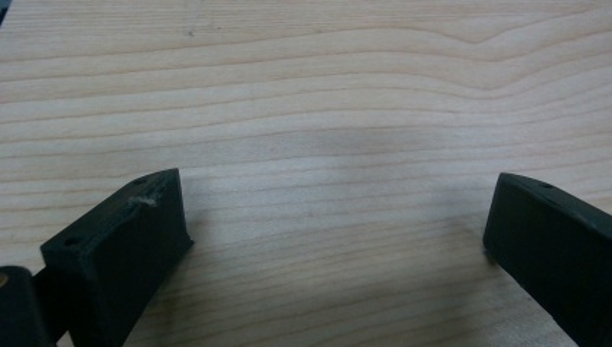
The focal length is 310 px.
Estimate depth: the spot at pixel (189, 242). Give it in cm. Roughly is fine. approximately 9 centimeters
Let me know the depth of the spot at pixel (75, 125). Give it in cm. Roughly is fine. approximately 11 centimeters
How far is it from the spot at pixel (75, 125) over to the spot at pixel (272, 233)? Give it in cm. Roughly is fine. approximately 8 centimeters
